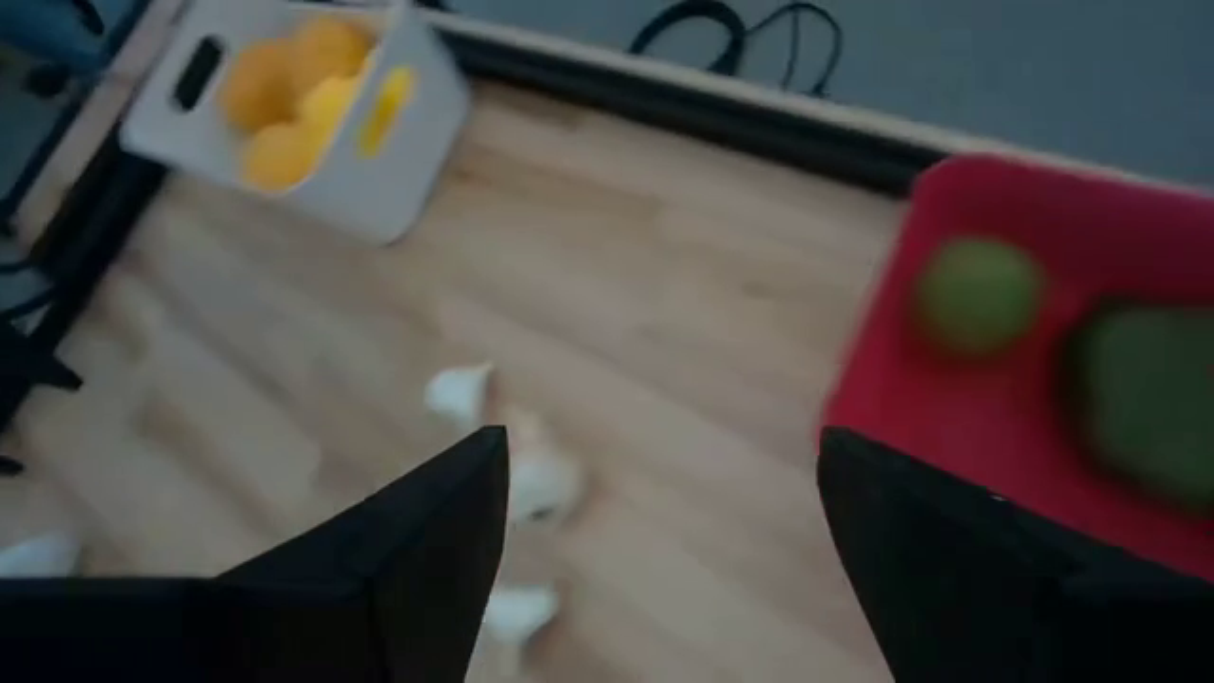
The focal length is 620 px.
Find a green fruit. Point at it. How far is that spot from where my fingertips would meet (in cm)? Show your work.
Where the fingertips would meet: pixel (673, 451), depth: about 10.9 cm
Green fruit: pixel (979, 285), depth: about 21.1 cm
Ahead = object depth - fingertip depth = 21.1 - 10.9 = 10.2 cm
Right of the fingertips: about 11.5 cm
Down from the fingertips: about -3.9 cm
Distance = sqrt(ahead^2 + right^2 + down^2) = sqrt(10.2^2 + 11.5^2 + (-3.9)^2) = 15.9 cm
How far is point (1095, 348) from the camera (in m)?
0.202
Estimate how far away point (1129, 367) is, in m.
0.196
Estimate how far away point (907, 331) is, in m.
0.250
